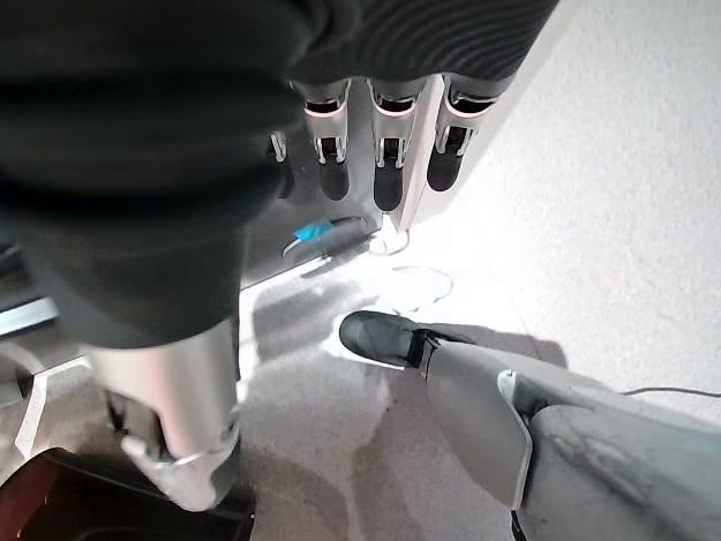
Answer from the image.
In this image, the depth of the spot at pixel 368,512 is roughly 51 cm.
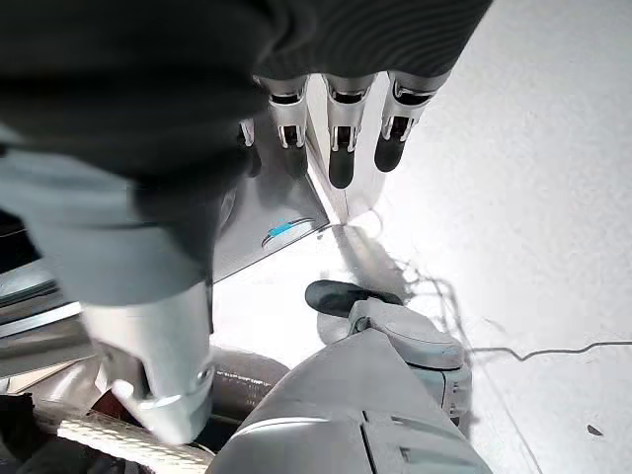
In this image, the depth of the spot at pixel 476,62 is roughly 65 cm.
